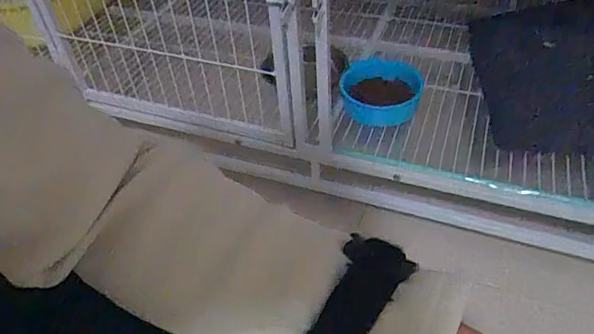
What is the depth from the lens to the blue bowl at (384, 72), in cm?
77.1
